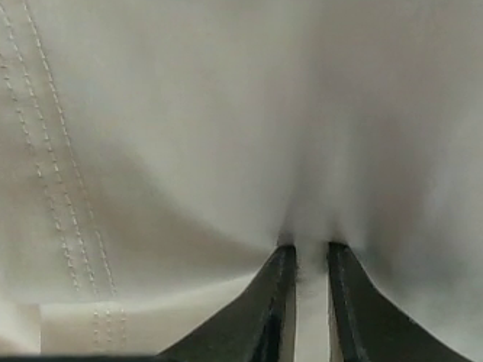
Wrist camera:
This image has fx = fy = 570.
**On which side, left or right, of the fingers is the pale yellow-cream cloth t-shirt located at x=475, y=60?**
right

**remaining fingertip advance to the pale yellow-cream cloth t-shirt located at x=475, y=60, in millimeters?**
roughly 11 millimeters

